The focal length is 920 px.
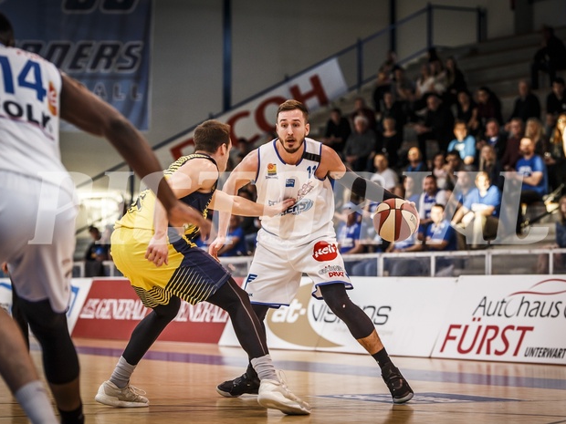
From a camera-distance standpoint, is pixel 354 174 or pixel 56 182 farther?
pixel 354 174

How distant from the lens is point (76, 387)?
4.27m

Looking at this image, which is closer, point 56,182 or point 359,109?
point 56,182

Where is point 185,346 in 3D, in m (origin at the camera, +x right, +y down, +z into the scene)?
(-1.44, 2.00, 13.59)

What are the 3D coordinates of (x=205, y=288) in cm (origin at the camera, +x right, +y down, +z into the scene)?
(-52, 51, 617)

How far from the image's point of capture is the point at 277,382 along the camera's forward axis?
230 inches

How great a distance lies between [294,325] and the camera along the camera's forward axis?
515 inches

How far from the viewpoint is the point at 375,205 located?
15.3m

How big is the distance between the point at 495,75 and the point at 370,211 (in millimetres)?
6360

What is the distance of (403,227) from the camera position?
7.60 m

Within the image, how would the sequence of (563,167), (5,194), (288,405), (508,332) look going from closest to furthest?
(5,194) < (288,405) < (508,332) < (563,167)

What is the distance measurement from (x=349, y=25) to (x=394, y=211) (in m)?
19.3

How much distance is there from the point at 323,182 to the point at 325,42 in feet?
62.4

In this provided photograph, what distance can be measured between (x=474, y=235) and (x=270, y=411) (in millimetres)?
7074

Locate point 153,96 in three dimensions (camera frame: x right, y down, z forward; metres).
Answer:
(-3.50, -3.15, 24.95)

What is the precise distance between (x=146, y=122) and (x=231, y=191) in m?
16.1

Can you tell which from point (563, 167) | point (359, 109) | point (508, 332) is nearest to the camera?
point (508, 332)

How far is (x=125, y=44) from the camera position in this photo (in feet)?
75.3

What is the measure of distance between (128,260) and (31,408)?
2.89 metres

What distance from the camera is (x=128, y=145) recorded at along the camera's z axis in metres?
3.97

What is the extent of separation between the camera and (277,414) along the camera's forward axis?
607cm

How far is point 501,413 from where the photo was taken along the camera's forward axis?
236 inches

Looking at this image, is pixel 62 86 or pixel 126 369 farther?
pixel 126 369
